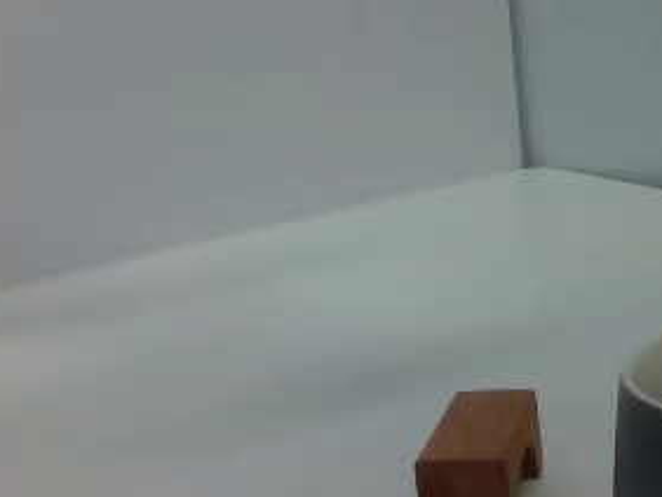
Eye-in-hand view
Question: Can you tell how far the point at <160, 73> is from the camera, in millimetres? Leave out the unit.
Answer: 907

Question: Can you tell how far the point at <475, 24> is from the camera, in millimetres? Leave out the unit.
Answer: 1002

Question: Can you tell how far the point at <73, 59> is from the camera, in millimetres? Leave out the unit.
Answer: 881

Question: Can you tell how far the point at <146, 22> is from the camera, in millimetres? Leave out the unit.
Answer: 897

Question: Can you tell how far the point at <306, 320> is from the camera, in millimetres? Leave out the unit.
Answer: 738

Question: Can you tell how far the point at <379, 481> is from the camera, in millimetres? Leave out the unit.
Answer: 522

